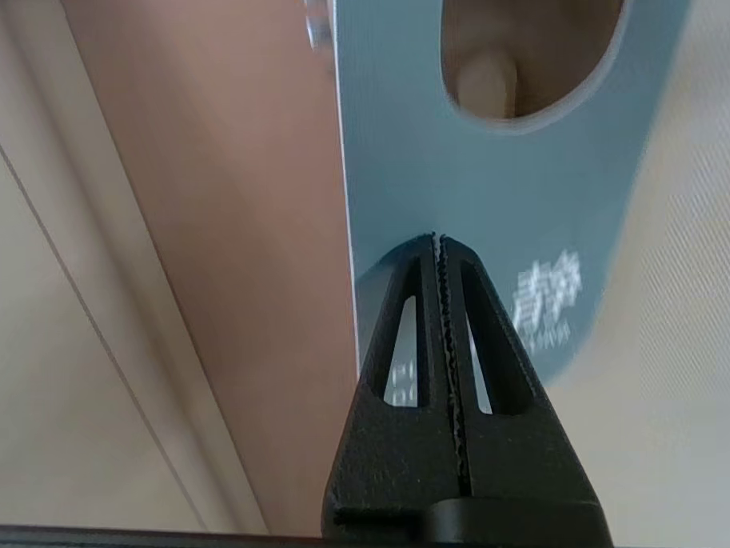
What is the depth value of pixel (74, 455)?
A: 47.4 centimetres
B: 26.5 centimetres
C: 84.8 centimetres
A
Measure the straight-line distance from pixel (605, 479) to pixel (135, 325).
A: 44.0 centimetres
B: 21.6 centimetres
A
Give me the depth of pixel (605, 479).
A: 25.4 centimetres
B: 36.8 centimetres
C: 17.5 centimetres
A
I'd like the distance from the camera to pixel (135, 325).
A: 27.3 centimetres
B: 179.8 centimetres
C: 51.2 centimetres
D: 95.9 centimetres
C
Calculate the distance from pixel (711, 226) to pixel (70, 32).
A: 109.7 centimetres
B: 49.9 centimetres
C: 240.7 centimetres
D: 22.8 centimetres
B
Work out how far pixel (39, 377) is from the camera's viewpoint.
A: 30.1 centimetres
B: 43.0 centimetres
B
